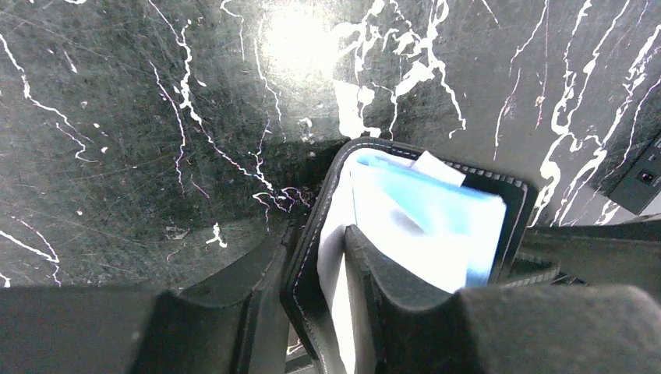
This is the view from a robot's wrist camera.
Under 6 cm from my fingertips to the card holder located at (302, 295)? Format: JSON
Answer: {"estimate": true}
